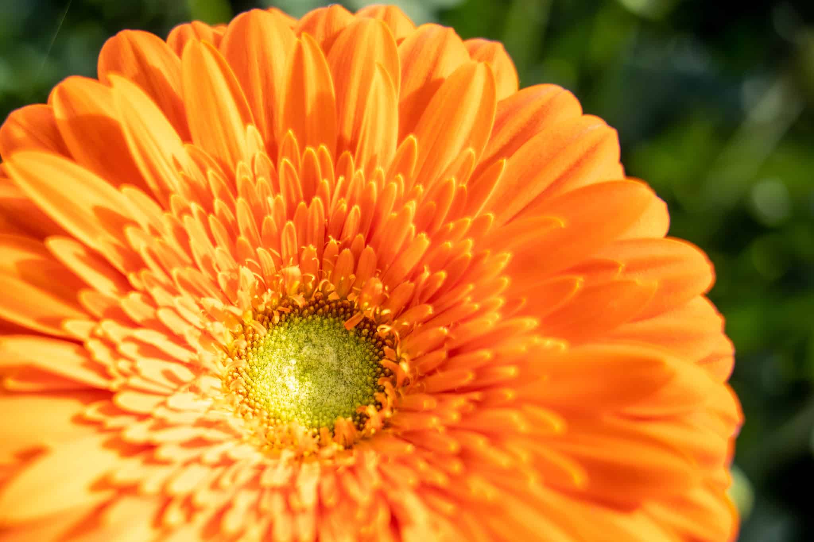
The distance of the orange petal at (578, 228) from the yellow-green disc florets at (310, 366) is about 4.7 cm.
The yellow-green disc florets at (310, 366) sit 15.0 cm from the camera.
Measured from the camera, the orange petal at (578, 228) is 12.3 cm away.
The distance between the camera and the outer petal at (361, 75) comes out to 13.1 cm.
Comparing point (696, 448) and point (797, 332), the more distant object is point (797, 332).
